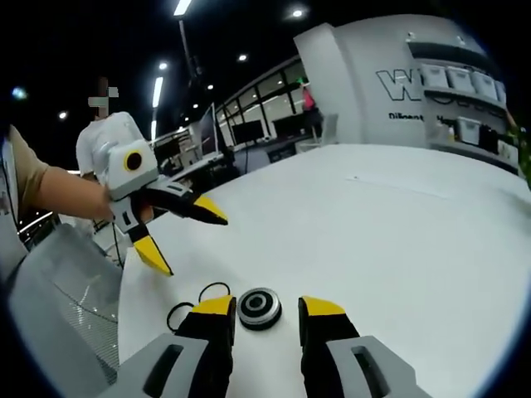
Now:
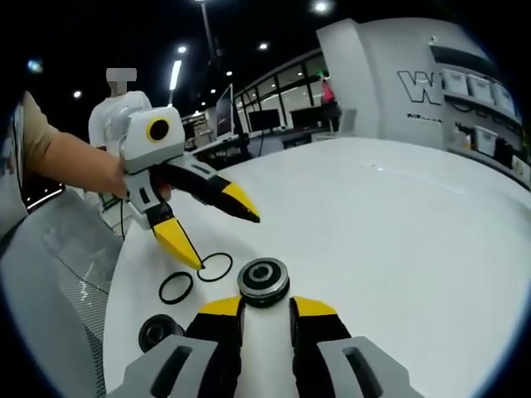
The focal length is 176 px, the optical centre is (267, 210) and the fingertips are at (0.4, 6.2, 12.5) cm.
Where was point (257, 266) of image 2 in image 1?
[252, 297]
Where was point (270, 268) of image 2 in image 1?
[264, 298]
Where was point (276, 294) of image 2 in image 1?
[270, 320]
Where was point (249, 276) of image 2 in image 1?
[246, 306]
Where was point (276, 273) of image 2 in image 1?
[269, 302]
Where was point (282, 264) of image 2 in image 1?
[273, 293]
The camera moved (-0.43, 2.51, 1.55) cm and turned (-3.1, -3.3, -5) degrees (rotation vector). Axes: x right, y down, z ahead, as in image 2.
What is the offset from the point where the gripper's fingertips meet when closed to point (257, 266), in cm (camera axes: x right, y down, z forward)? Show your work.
Match in image 1: (252, 297)
Lens distortion: too large to triangulate
Estimated depth ≈ 14.0 cm
Right of the camera = (x - centre x) × depth / focal length = (257 - 267) × 14.0 / 176 = -0.8 cm
Down from the camera = (y - centre y) × depth / focal length = (266 - 210) × 14.0 / 176 = 4.5 cm
From the fingertips = (right, down, depth) - fingertips = (-0.8, 4.5, 14.0) - (0.4, 6.2, 12.5) = (-1.2, -1.7, 1.5) cm
Between the fingers? maybe
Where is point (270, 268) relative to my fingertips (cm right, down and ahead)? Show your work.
Match in image 1: (264, 298)
Lens distortion: too large to triangulate
Estimated depth ≈ 13.5 cm
Right of the camera ≈ 0.3 cm
Down from the camera ≈ 4.6 cm
From the fingertips = (right, down, depth) - fingertips = (0.3, 4.6, 13.5) - (0.4, 6.2, 12.5) = (-0.1, -1.6, 1.0) cm
Between the fingers? maybe
